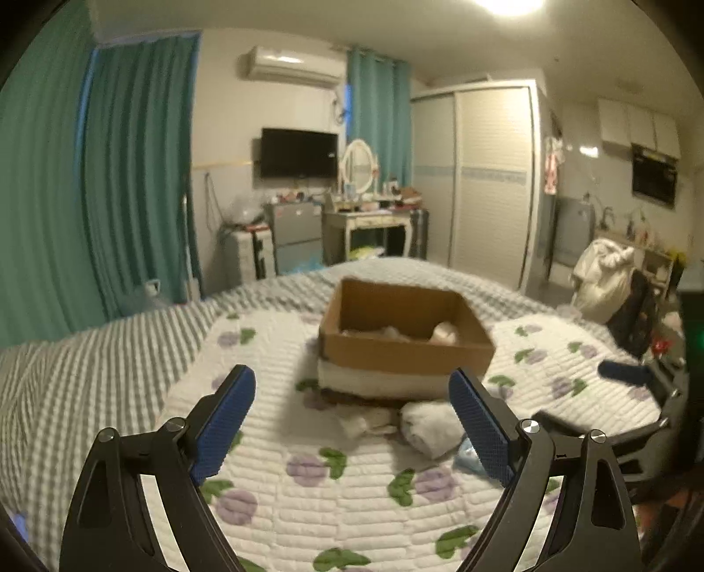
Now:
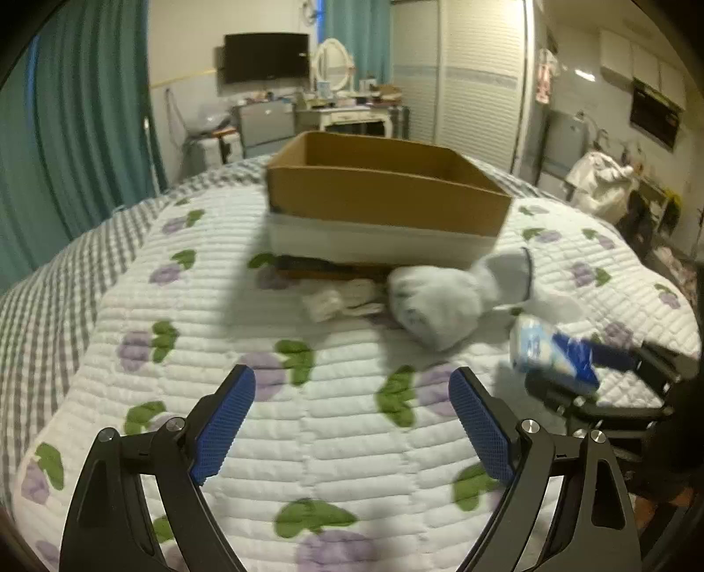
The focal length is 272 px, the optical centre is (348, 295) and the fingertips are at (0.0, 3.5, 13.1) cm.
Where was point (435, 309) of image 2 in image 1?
[429, 434]
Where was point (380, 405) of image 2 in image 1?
[390, 493]
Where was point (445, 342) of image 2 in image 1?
[436, 453]
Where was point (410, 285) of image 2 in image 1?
[414, 418]
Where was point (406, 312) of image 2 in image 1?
[411, 435]
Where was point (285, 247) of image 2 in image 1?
[328, 382]
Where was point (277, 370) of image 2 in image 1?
[320, 467]
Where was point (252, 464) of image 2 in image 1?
[301, 526]
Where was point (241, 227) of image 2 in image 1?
[288, 353]
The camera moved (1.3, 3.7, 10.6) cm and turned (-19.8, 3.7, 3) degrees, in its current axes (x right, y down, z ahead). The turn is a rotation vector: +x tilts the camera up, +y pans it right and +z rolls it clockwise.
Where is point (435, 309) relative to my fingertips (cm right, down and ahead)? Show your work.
Match in image 1: (429, 434)
Lens distortion: too large to triangulate
Depth ~ 18.3 cm
Right of the camera ~ 6.0 cm
Down from the camera ~ 1.0 cm
From the fingertips = (right, down, depth) - fingertips = (6.0, 1.0, 18.3) - (0.0, 3.5, 13.1) = (6.0, -2.5, 5.2) cm
Is that point where the fingertips would close? no
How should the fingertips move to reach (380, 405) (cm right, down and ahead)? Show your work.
Match in image 1: (390, 493)
Lens distortion: too large to triangulate
Depth ~ 17.6 cm
Right of the camera ~ 2.2 cm
Down from the camera ~ 7.6 cm
From the fingertips = (right, down, depth) - fingertips = (2.2, 7.6, 17.6) - (0.0, 3.5, 13.1) = (2.2, 4.1, 4.5) cm
Is that point where the fingertips would close? no
